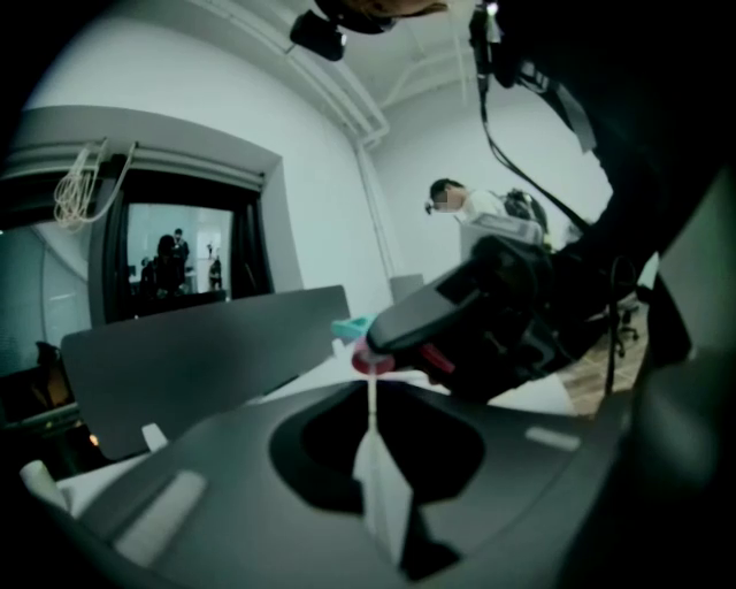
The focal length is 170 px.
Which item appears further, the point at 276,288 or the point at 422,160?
the point at 422,160

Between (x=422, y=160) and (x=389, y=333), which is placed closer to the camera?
(x=389, y=333)

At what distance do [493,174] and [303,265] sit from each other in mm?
2015

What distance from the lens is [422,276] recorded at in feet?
5.316

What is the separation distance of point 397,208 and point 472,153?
3.460 feet

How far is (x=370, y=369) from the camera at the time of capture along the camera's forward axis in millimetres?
117

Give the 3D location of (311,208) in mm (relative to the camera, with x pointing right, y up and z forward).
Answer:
(-330, 481, 878)

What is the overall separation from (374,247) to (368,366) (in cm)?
153.1

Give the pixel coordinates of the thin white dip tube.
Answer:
(372,408)

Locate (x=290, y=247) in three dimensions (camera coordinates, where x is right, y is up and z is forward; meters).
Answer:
(-0.375, 0.221, 0.754)

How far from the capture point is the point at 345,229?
1.166 m

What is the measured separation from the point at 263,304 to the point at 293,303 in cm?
9.0

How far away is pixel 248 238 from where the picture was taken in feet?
2.717

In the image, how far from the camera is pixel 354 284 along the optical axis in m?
1.127

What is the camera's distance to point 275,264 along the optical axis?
0.828 m

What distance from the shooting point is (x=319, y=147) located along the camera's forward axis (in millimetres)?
1068

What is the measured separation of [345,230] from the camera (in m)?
1.162

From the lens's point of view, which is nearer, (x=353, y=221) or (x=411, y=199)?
(x=353, y=221)
